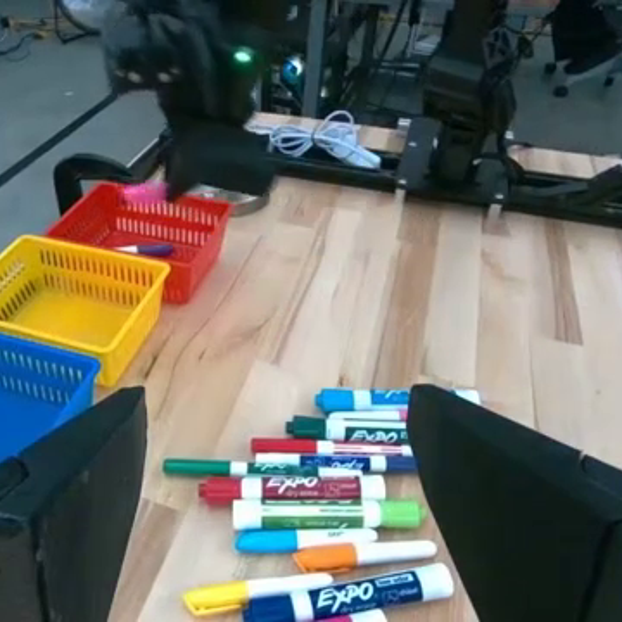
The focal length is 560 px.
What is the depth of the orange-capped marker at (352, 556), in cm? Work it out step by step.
True size ≈ 8.6 cm
Opposite edges: (296, 561), (436, 551)
Size in the image = √((436 − 296)² + (561 − 551)²) = 140 px
Depth = focal length × true size / size in the image = 560 × 8.6 / 140 = 34.4 cm
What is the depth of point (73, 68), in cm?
360.8
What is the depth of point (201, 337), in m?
0.494
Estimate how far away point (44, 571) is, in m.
0.062
